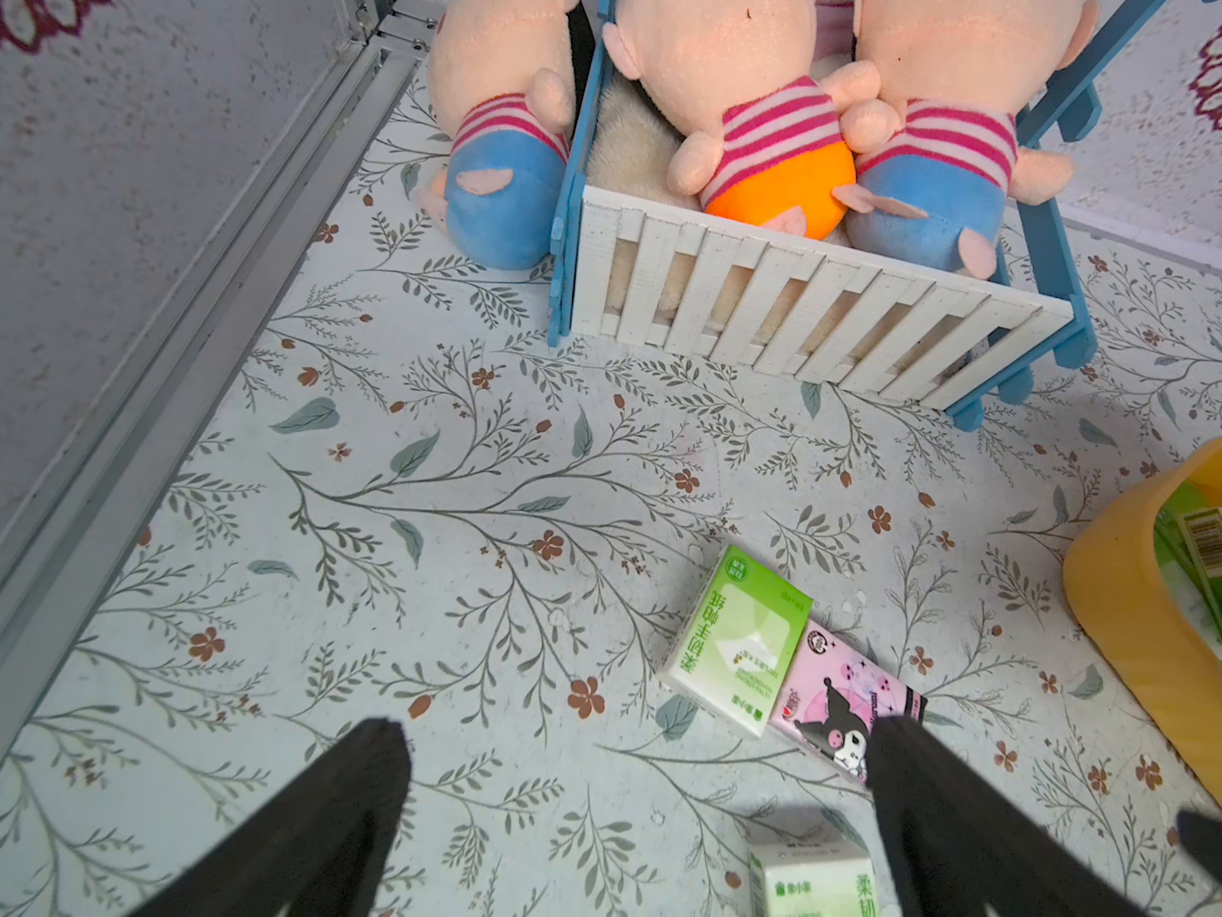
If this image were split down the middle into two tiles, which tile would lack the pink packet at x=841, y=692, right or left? left
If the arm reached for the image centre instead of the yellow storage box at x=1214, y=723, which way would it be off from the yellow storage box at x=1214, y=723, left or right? left
